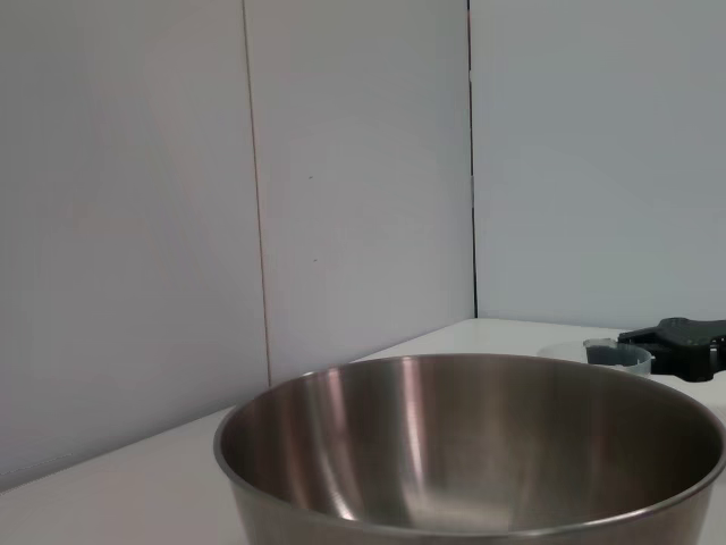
Question: How far from the camera would you say the spot at (674, 162) is? (in cm)
Answer: 78.2 cm

Question: How far from the camera would you say the spot at (687, 91) is? (in cm)
Answer: 76.4 cm

Question: How far from the camera would you say the spot at (592, 441) is? (in cm)
Answer: 36.7 cm

Question: How far from the camera would you say the spot at (337, 39) is? (in cm)
Answer: 73.7 cm

Question: How far from the camera would you say the spot at (703, 89) is? (in cm)
Answer: 75.3 cm

